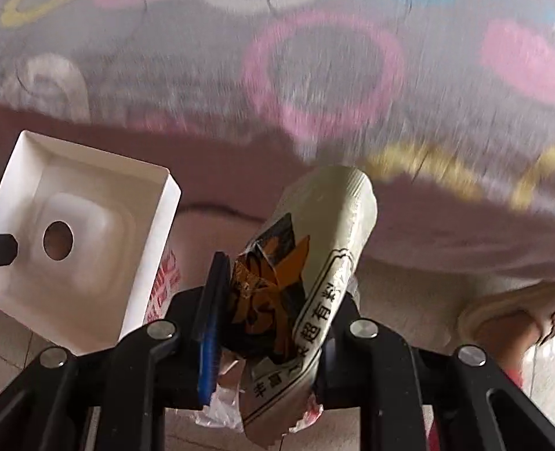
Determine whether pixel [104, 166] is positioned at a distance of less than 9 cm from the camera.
No

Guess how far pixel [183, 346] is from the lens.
Roughly 7.8 cm

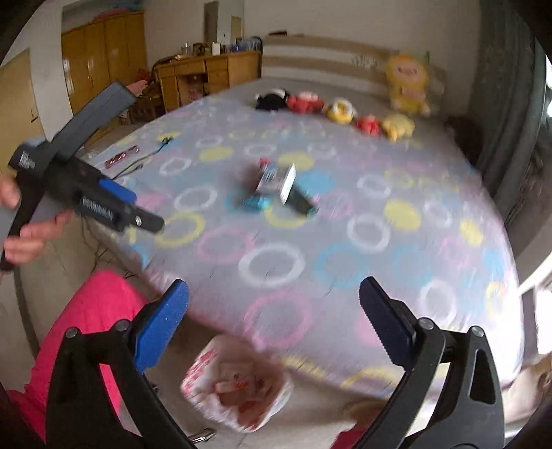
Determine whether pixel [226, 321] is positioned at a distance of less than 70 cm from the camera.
Yes

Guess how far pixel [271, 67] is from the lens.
Roughly 173.2 cm

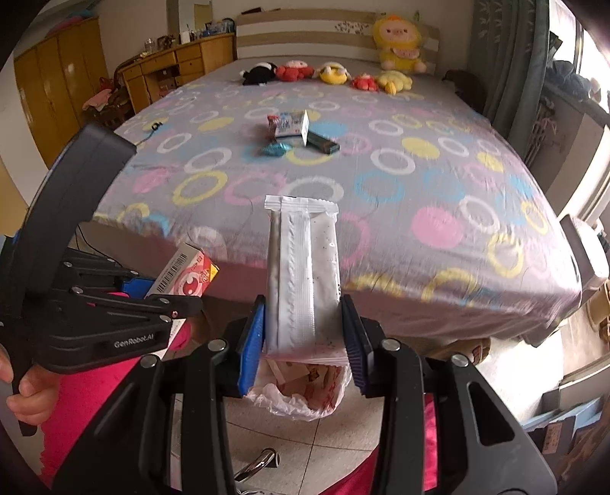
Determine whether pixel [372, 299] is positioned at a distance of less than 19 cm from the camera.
No

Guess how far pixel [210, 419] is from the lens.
Roughly 4.3 cm

